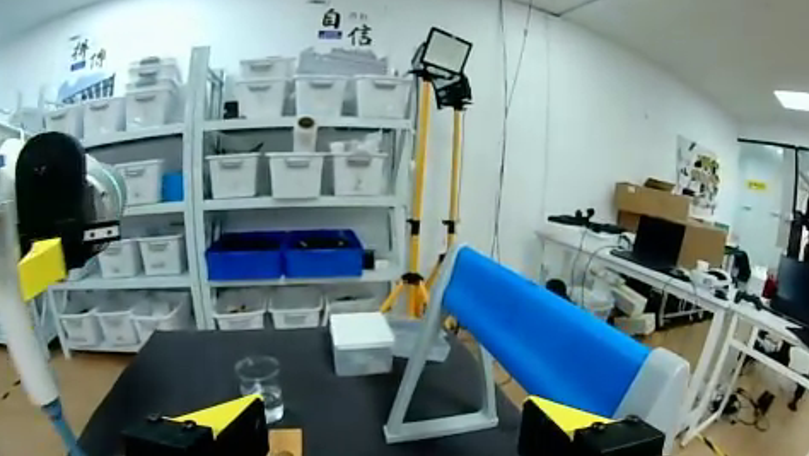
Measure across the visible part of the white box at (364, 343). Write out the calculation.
Physical size ≈ 10.8 cm
Edge pixels: (332, 345), (395, 342)
Size in the image = √((395 - 332)² + (345 - 342)²) = 63 px
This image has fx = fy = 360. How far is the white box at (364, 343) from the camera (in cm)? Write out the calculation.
Distance = focal length · physical size / size in the image = 360 · 10.8 / 63 = 61.7 cm
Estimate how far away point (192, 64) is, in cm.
142.3
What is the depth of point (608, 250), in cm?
186.1
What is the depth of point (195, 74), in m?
1.450
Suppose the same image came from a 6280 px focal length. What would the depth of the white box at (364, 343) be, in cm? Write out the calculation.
Distance = focal length · physical size / size in the image = 6280 · 10.8 / 63 = 1076.6 cm
